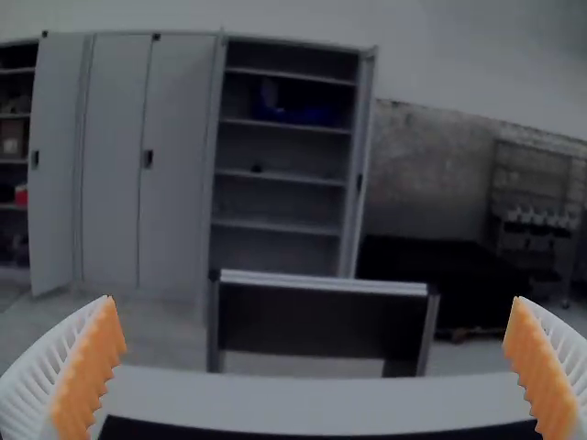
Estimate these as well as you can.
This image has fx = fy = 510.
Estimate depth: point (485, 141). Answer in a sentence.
In camera coordinates, point (485, 141) has a depth of 4.12 m.

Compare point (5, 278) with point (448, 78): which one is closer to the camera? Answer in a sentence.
For point (5, 278) versus point (448, 78), closer to the camera is point (5, 278).

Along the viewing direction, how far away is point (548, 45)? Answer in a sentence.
Measured from the camera, point (548, 45) is 3.97 m away.

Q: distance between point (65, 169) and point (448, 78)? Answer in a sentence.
The direct distance between point (65, 169) and point (448, 78) works out to 3.10 m.

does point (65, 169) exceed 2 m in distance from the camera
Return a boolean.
true

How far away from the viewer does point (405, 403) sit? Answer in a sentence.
Point (405, 403) lies at roughly 1.07 m from the camera.

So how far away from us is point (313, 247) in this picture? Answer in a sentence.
In this image, the depth of point (313, 247) is roughly 3.94 m.

